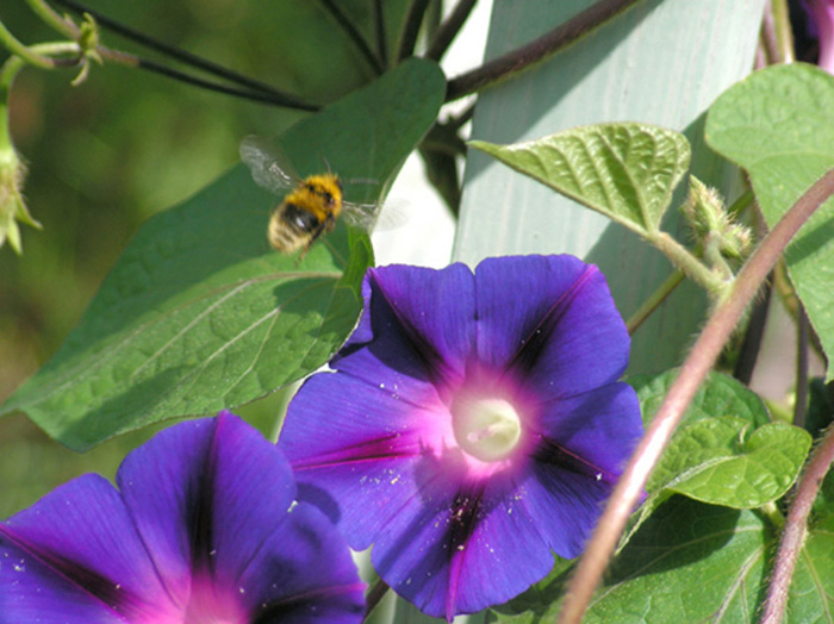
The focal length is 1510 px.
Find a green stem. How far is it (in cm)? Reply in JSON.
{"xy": [689, 263], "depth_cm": 28.5}
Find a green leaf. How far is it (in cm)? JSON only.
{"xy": [605, 168], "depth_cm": 29.5}
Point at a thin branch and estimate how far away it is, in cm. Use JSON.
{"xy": [205, 83], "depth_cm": 41.1}
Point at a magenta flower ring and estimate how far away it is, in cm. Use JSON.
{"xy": [468, 424], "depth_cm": 30.3}
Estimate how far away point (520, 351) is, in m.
0.284
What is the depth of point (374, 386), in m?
0.288
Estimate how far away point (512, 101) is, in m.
0.347
